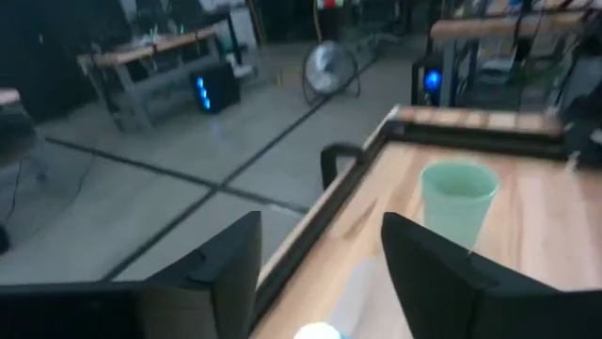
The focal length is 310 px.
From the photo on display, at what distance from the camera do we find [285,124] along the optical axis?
296.7 centimetres

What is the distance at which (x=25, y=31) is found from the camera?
9.954ft

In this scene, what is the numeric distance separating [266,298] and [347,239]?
0.141 meters

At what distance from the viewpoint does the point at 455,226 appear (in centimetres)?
34.9

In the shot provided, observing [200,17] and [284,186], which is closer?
[284,186]

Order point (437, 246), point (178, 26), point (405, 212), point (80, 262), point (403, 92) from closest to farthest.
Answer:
point (437, 246), point (405, 212), point (80, 262), point (403, 92), point (178, 26)

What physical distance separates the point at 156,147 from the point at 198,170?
0.850 meters

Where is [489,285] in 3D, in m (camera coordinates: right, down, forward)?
(0.037, 0.023, 0.060)

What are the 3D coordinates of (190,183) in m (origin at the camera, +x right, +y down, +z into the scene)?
(-0.863, 0.080, 2.335)

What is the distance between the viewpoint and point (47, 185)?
2.689 metres

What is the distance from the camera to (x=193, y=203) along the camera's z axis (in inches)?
82.34

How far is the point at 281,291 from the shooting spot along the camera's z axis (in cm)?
37.8

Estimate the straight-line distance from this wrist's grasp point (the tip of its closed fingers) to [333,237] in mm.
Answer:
342

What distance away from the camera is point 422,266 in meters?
0.081

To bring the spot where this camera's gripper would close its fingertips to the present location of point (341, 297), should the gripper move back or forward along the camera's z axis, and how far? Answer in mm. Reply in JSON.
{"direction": "forward", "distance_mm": 251}

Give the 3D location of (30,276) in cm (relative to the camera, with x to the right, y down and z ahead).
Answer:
(-157.1, 59.7, 173.9)

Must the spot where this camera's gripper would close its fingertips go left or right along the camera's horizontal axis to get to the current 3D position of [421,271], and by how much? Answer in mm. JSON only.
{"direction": "right", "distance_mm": 21}

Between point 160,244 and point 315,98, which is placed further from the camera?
point 315,98

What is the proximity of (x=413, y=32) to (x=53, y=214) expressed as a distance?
4554 millimetres

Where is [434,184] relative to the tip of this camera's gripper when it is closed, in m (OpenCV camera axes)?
(0.149, -0.005, 0.258)

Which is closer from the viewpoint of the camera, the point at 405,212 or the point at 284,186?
the point at 405,212

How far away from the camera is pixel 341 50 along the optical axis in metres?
3.209

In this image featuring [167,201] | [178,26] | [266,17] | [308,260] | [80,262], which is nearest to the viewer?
[308,260]

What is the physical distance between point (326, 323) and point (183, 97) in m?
3.822

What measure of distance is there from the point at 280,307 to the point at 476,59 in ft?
8.693

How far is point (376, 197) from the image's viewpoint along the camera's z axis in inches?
19.86

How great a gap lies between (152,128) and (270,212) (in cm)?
230.3
